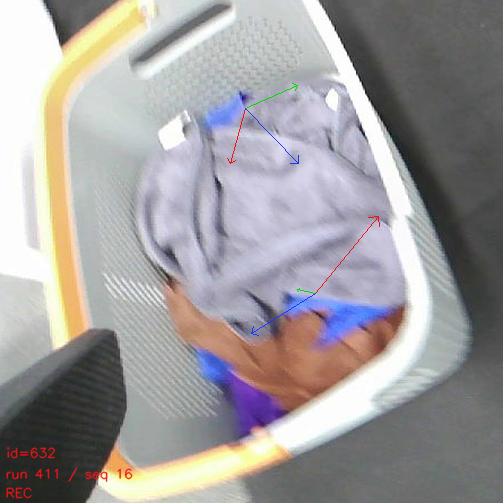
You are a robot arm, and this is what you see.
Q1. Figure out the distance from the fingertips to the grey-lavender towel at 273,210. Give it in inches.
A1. ~16.1 inches

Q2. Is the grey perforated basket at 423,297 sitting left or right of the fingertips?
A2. right

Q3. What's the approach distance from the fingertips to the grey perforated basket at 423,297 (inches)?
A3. ~6.3 inches

